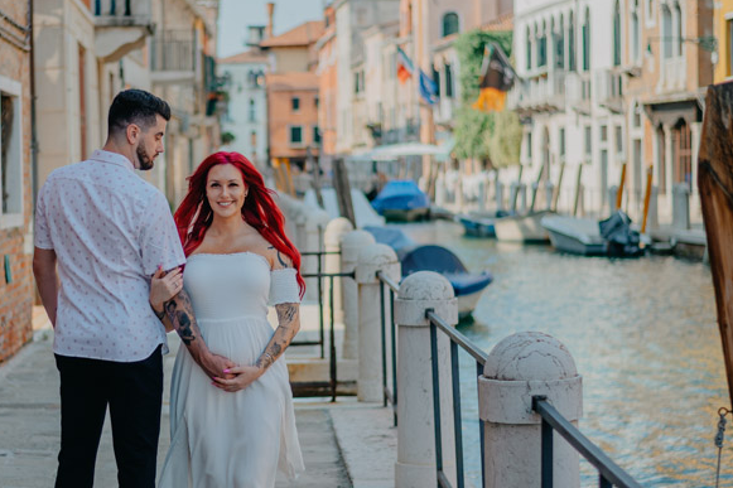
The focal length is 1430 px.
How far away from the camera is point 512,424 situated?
3868mm

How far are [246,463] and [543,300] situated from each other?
18.6m

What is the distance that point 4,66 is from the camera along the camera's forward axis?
38.2 feet

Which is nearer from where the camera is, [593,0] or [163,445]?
[163,445]

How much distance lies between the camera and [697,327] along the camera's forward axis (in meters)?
18.9

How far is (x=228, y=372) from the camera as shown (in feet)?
15.3

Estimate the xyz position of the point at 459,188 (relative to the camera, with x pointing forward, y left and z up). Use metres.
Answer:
(56.98, -3.70, 2.20)

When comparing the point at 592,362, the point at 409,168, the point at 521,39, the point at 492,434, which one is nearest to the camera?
the point at 492,434

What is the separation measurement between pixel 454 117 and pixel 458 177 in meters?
7.94

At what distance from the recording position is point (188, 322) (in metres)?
4.66

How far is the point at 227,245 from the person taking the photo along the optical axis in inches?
189

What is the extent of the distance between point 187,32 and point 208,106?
1667 cm

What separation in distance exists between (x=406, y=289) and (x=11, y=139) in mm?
6937

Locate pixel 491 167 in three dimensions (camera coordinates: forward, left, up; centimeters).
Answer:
(6171, -536, 330)

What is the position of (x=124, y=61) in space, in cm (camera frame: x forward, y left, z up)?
(2273, 388, 293)

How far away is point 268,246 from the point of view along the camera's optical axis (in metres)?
4.84

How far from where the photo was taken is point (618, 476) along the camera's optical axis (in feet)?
10.1

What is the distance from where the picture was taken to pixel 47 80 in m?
16.5

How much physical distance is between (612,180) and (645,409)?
35.0 metres

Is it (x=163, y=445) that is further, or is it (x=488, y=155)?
(x=488, y=155)

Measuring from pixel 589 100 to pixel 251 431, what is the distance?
4525cm

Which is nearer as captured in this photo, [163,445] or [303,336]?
[163,445]

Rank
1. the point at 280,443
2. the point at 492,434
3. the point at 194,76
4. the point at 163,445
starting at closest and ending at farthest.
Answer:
the point at 492,434 → the point at 280,443 → the point at 163,445 → the point at 194,76
